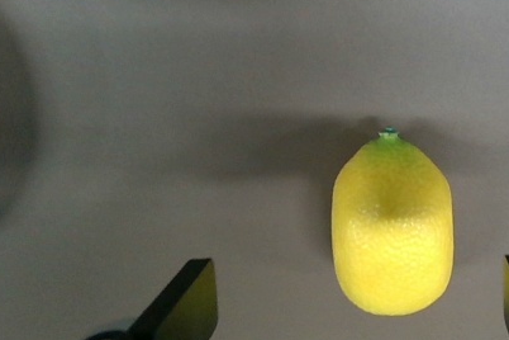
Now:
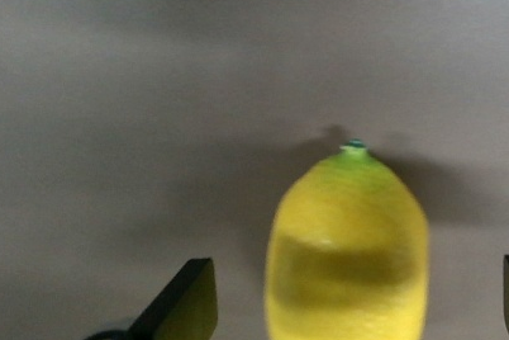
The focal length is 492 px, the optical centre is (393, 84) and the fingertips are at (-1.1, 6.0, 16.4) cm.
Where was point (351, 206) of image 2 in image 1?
[392, 178]
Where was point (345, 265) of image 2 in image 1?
[392, 222]
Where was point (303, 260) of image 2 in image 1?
[360, 223]
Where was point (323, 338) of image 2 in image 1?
[378, 283]
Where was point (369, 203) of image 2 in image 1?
[405, 175]
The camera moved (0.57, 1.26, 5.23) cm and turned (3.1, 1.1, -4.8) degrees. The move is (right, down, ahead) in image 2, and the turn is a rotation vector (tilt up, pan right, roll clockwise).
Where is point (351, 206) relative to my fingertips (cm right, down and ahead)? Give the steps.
Match in image 1: (392, 178)
Lens distortion: small
Without the rotation = (392, 178) rotated by (-3.1, -1.1, 4.8) degrees = (373, 205)
Disparity in x = 373 − 351 = 22 px
Pixels from centre = 373 − 393 = -20 px
Depth = (focal length × move right − pixels from centre × move ahead) / disparity = (492 × 0.57 − (-20) × 5.23) / 22 = (280.44 − (-104.6)) / 22 = 385.04 / 22 = 17.5 cm
Right of the camera = (x − centre x) × depth / focal length = (351 − 393) × 17.5 / 492 = -1.5 cm
Down from the camera = (y − centre y) × depth / focal length = (206 − 84) × 17.5 / 492 = 4.3 cm
From the fingertips = (right, down, depth) − fingertips = (-1.5, 4.3, 17.5) − (-1.1, 6.0, 16.4) = (-0.4, -1.7, 1.1) cm
Between the fingers? maybe
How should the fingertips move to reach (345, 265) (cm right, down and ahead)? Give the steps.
Match in image 1: (392, 222)
Lens distortion: small
Without the rotation = (392, 222) rotated by (-3.1, -1.1, 4.8) degrees = (370, 250)
Disparity in x = 370 − 345 = 25 px
Pixels from centre = 370 − 393 = -23 px
Depth = (focal length × move right − pixels from centre × move ahead) / disparity = (492 × 0.57 − (-23) × 5.23) / 25 = (280.44 − (-120.29)) / 25 = 400.73 / 25 = 16.0 cm
Right of the camera = (x − centre x) × depth / focal length = (345 − 393) × 16.0 / 492 = -1.6 cm
Down from the camera = (y − centre y) × depth / focal length = (265 − 84) × 16.0 / 492 = 5.9 cm
From the fingertips = (right, down, depth) − fingertips = (-1.6, 5.9, 16.0) − (-1.1, 6.0, 16.4) = (-0.5, -0.1, -0.4) cm
Between the fingers? yes
